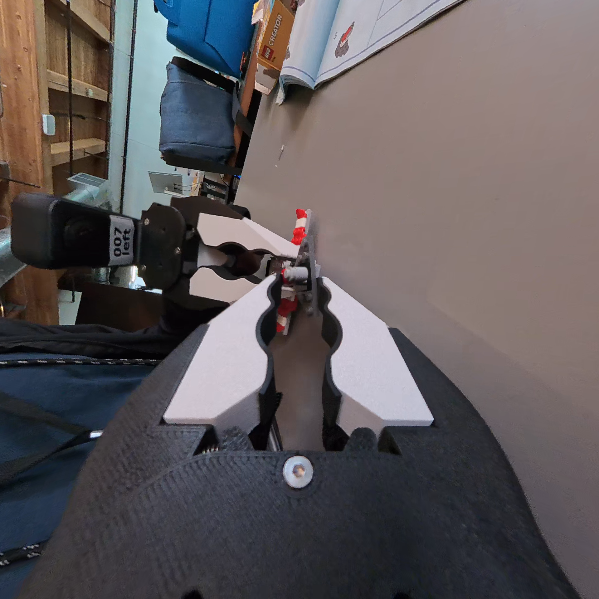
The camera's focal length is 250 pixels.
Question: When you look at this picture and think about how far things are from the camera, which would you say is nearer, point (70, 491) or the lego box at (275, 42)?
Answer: point (70, 491)

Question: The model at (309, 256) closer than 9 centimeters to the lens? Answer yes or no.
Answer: no

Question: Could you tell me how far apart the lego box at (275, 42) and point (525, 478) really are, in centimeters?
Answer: roughly 54.9 centimeters

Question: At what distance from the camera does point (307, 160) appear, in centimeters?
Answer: roughly 27.1 centimeters

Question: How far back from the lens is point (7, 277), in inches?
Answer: roughly 110.5 inches

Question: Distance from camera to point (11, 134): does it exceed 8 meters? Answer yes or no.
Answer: no

